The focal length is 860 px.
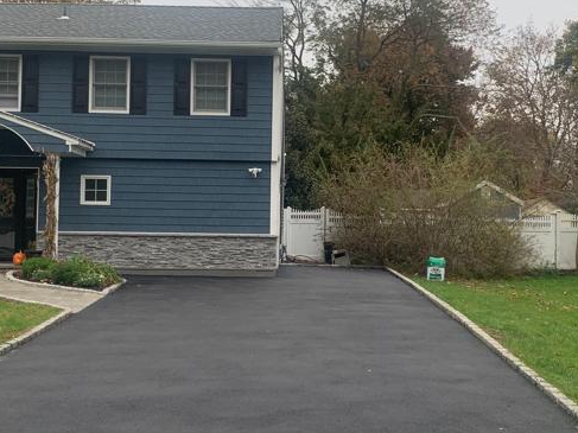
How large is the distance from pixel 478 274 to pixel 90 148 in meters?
10.4

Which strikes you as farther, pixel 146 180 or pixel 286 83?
pixel 286 83

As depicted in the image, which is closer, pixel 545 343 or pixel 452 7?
pixel 545 343

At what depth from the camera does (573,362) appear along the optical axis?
9921 millimetres

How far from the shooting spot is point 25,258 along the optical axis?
20.5 meters

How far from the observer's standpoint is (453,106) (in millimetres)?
36103

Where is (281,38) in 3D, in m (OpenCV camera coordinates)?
(-0.17, -4.41, 21.20)

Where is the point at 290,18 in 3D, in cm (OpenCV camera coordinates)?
(6, -868, 3746)

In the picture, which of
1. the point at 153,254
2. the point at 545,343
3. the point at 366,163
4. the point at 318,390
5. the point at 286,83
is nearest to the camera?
the point at 318,390

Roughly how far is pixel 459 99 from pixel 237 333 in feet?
86.8

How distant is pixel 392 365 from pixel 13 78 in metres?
15.0

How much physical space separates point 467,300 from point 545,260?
11163mm

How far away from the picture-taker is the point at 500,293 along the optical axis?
18.6m

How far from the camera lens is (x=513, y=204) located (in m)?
23.5

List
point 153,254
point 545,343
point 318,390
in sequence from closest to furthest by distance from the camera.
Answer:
point 318,390 < point 545,343 < point 153,254

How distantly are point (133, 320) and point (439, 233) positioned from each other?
11.2m

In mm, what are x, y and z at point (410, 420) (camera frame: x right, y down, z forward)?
(1039, 1748, 7368)

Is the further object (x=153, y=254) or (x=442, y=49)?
(x=442, y=49)

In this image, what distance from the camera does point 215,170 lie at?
21.3 metres

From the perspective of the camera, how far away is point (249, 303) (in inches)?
604

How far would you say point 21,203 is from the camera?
21.3 meters

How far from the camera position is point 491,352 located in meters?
10.6

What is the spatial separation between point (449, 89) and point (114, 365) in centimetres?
2859
